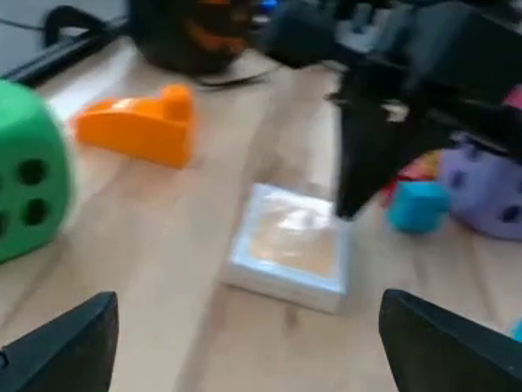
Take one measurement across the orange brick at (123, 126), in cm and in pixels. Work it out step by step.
Real span: about 10.1 cm
Edges: (71, 126), (195, 126)
Span in the image = 195 - 71 = 124 px
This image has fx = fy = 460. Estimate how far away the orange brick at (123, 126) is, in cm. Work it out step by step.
Distance = focal length * real span / span in the image = 460 * 10.1 / 124 = 37.5 cm
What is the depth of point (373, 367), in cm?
23.8
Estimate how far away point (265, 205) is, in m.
0.319
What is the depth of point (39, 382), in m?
0.067
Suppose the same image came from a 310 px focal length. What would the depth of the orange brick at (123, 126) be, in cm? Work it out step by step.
Distance = focal length * real span / span in the image = 310 * 10.1 / 124 = 25.2 cm
